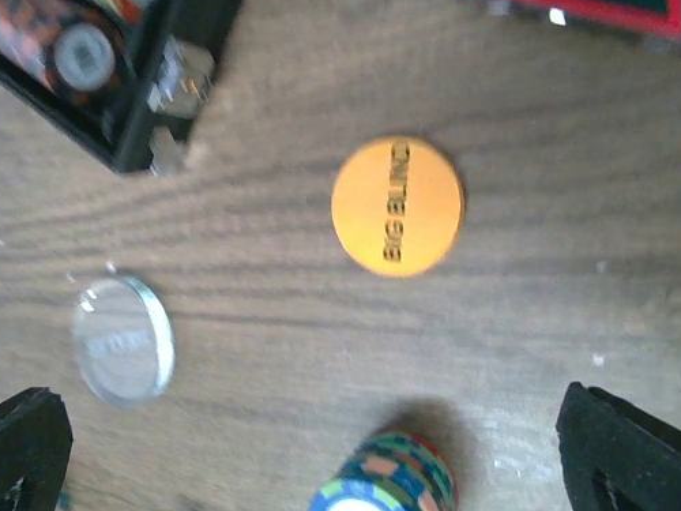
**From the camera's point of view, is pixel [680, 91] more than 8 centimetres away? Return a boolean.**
true

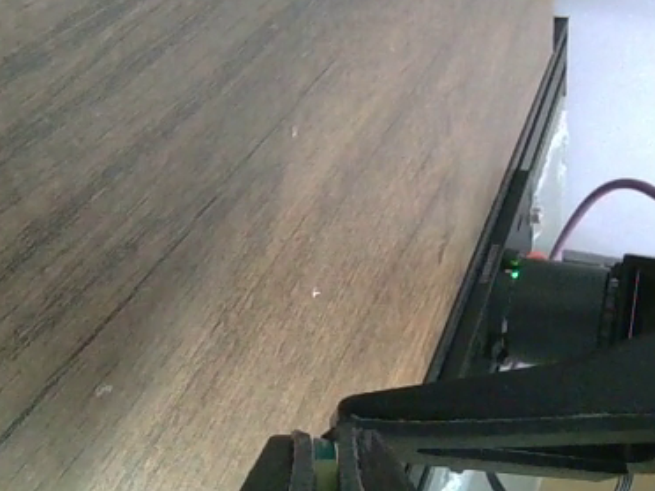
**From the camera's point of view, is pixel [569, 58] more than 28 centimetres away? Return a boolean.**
true

